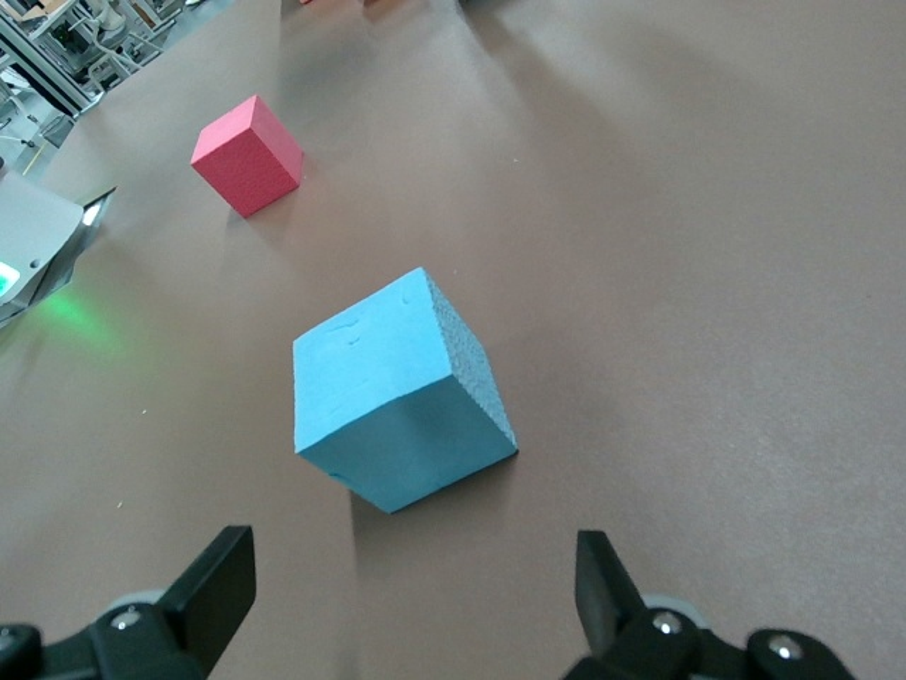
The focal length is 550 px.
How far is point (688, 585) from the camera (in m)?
0.167
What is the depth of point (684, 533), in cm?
17.6
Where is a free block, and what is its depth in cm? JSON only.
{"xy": [401, 417], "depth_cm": 18.9}
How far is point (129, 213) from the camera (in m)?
0.622
